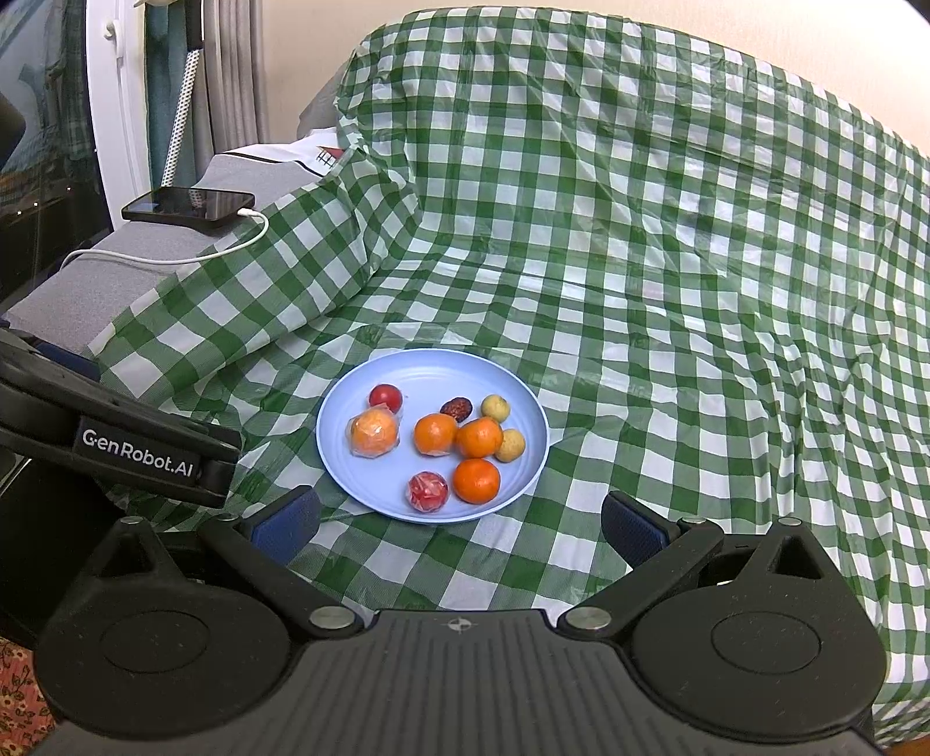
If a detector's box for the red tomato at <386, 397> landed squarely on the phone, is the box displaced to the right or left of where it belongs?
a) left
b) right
a)
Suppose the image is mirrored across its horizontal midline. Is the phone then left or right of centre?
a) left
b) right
a)
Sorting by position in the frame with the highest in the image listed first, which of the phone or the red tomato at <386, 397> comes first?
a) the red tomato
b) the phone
b)
